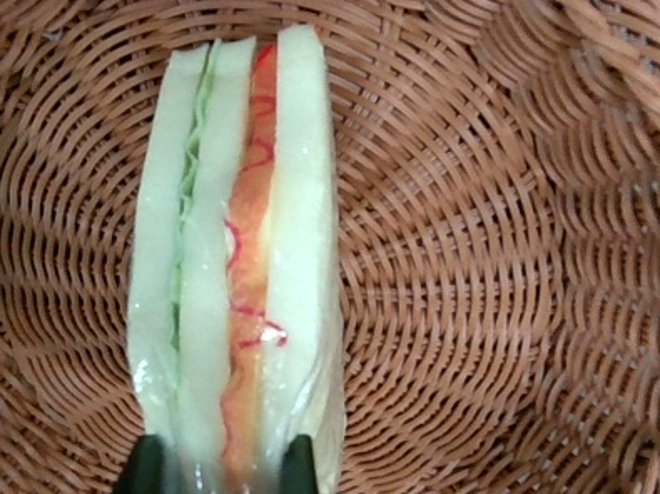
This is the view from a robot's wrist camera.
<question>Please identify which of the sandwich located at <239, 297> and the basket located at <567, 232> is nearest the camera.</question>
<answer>the sandwich</answer>
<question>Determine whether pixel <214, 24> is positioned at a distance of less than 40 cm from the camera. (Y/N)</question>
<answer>Y</answer>
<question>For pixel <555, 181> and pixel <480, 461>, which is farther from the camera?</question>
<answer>pixel <480, 461></answer>
